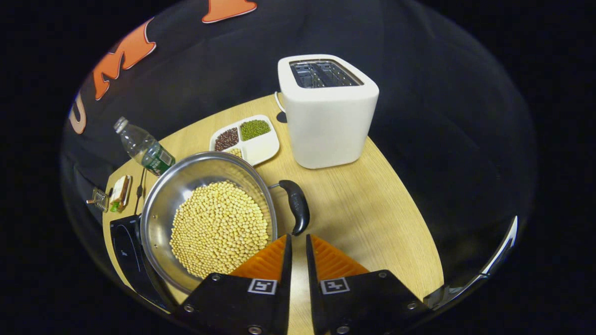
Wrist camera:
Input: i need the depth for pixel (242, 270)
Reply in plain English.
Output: Measured from the camera, pixel (242, 270) is 78mm away.
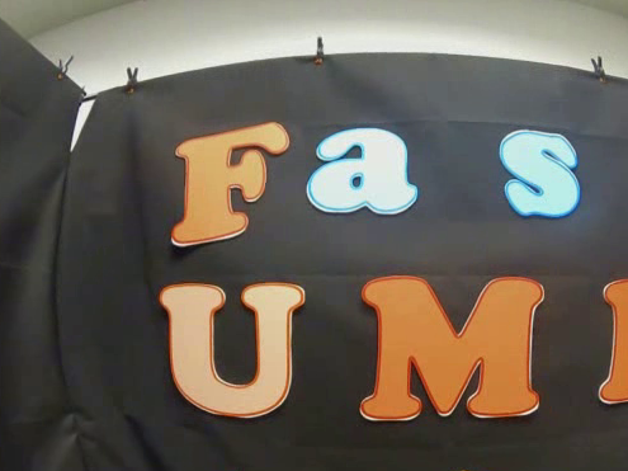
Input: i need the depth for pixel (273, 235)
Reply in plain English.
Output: Measured from the camera, pixel (273, 235) is 773mm away.
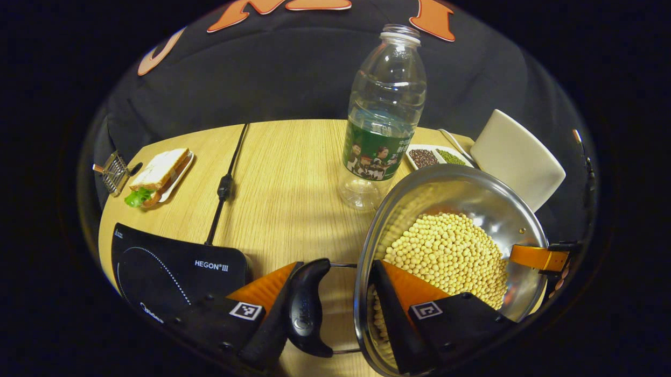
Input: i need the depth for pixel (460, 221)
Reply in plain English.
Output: Measured from the camera, pixel (460, 221) is 172mm away.
